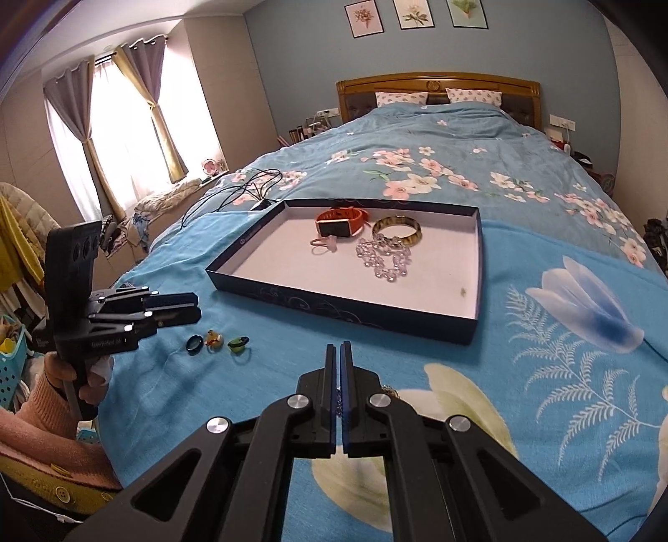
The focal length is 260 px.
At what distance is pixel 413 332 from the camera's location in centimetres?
19.8

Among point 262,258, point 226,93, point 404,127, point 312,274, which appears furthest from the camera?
point 226,93

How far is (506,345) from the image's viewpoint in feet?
0.562

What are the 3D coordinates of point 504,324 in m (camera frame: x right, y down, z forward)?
(0.146, 0.031, 0.185)

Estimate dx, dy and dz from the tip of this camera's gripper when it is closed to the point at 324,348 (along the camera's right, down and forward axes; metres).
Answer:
(-0.011, 0.014, 0.082)

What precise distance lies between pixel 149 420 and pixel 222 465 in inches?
8.19

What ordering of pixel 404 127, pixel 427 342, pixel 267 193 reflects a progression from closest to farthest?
pixel 427 342 < pixel 267 193 < pixel 404 127

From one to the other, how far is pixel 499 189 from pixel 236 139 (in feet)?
8.300

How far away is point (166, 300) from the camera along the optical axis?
0.709ft

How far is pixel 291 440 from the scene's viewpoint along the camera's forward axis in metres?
0.065

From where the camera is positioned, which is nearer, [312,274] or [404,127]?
[312,274]

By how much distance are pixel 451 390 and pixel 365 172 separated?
582mm

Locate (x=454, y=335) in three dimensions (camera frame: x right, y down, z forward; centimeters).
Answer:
(9.1, 3.5, 17.9)

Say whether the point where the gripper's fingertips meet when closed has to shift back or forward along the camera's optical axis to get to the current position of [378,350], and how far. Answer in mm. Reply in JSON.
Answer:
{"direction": "forward", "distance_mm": 69}

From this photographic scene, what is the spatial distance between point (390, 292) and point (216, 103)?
8.862 ft

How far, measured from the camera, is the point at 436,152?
77.8 cm

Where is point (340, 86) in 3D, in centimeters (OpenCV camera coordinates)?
(4.5, -190.2, 185.6)

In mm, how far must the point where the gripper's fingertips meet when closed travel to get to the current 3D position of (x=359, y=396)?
46

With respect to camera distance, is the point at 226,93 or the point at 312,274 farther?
the point at 226,93

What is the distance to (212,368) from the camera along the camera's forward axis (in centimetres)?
21.5

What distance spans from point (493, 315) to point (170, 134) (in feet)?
9.266

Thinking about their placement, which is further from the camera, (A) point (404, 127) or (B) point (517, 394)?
(A) point (404, 127)

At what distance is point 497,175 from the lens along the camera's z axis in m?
0.650

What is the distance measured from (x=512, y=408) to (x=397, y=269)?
0.578 feet

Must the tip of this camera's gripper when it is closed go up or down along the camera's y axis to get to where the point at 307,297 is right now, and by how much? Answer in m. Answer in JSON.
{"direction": "up", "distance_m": 0.029}

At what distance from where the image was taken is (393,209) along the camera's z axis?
1.082 ft

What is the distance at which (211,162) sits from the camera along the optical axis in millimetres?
2186
